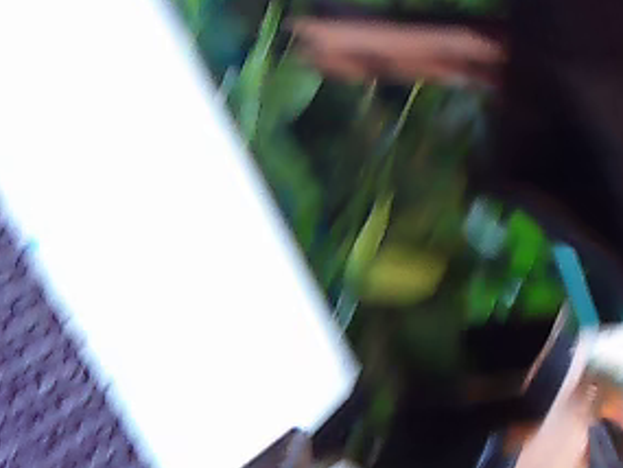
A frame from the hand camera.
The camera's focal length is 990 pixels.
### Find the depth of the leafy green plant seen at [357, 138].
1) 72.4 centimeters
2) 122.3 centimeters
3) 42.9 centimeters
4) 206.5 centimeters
1)

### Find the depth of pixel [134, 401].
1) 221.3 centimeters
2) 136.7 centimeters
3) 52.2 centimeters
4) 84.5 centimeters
3)

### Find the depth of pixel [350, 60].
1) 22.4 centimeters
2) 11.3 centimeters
1)

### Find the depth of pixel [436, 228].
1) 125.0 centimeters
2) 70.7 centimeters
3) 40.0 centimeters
2)

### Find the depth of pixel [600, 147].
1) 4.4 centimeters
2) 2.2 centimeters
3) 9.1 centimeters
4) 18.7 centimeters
4)

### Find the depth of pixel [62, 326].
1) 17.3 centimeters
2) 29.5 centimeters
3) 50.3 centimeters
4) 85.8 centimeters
3)

